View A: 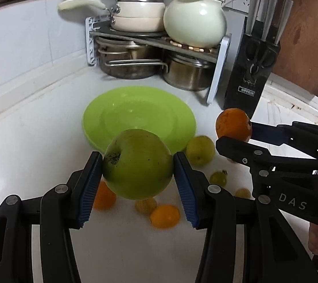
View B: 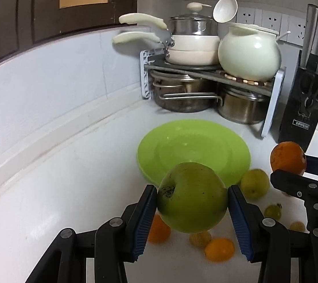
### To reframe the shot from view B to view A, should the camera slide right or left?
right

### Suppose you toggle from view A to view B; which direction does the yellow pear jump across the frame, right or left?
right

